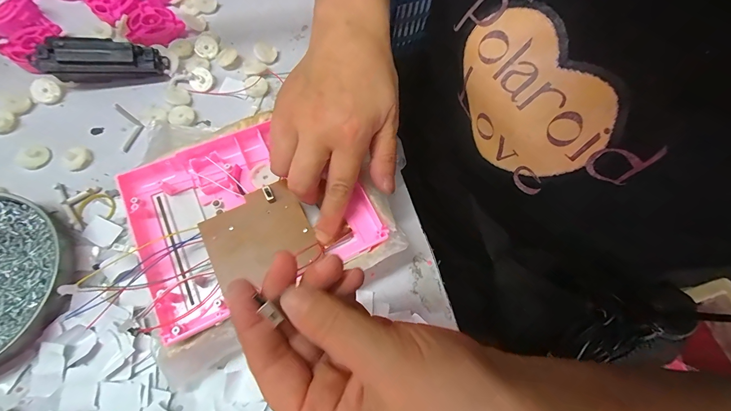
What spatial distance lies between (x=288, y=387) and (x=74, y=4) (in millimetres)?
475

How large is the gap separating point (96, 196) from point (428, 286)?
29.5 cm

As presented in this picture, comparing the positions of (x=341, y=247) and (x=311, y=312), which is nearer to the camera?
(x=311, y=312)

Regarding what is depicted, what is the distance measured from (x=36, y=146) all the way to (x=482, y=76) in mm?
381

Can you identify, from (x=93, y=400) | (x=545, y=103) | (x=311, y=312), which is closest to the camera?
(x=311, y=312)

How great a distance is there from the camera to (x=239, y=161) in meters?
0.272

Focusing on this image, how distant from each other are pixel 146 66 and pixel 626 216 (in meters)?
0.427

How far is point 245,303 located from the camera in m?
0.156

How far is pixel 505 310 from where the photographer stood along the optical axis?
31.4cm

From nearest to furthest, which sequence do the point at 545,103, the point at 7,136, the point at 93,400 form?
the point at 545,103 < the point at 93,400 < the point at 7,136

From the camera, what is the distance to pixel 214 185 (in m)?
0.258

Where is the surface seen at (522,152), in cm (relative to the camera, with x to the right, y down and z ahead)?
(9.3, -3.1, 19.4)

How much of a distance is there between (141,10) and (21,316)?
30.7 cm

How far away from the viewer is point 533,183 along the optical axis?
7.76 inches

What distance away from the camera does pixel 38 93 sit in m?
0.310

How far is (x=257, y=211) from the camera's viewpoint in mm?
247

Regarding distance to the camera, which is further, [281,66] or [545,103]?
[281,66]

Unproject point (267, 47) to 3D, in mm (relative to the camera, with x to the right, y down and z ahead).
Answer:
(-104, -169, 349)

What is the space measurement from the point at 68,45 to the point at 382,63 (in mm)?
288

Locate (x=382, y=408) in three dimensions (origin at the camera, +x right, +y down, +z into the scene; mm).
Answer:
(7, 81, 131)

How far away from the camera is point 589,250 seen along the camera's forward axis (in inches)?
10.64

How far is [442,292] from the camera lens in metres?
0.270
